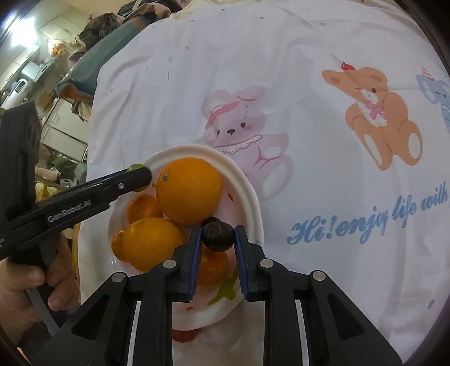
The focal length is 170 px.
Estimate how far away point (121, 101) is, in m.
0.311
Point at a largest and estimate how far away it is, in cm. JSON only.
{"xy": [188, 190], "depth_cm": 13.9}
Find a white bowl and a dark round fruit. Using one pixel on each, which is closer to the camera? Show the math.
White bowl: at (247, 186), depth ≈ 14.2 cm
Dark round fruit: at (218, 235), depth ≈ 11.0 cm
Compare the depths: 11.0 < 14.2
Closer to the camera: dark round fruit
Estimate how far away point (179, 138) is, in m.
0.217
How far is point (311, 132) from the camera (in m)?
0.133
